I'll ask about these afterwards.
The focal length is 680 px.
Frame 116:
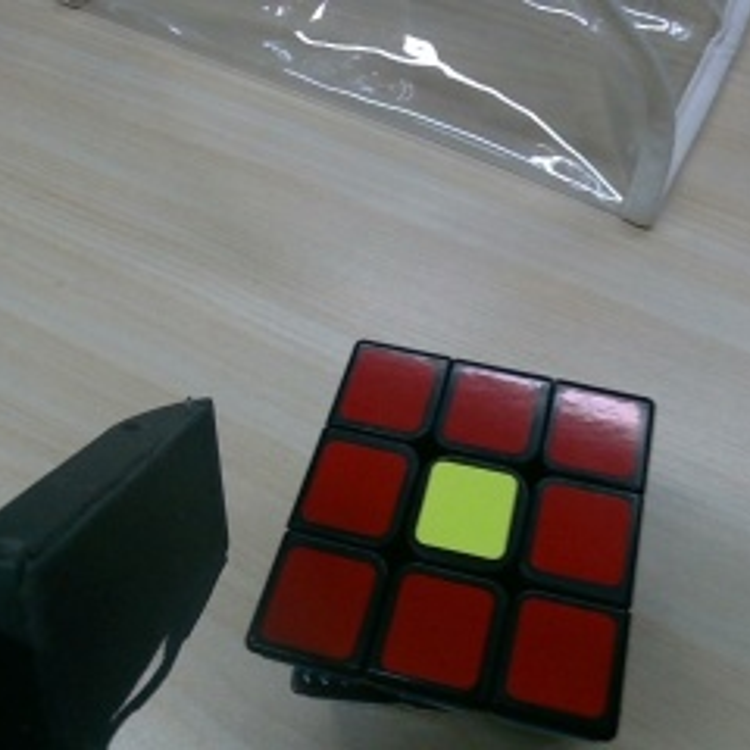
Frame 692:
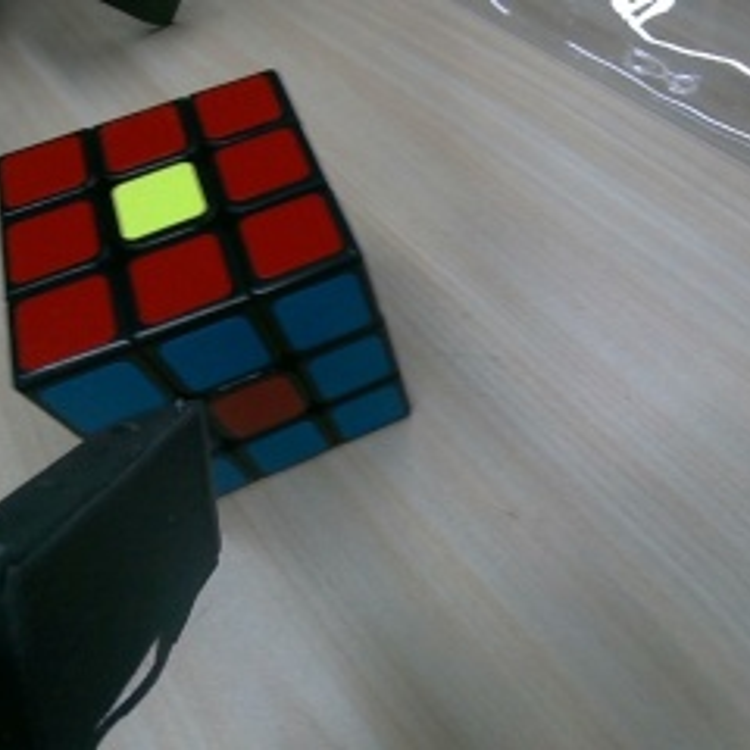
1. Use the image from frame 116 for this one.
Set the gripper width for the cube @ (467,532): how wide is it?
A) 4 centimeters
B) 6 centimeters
B
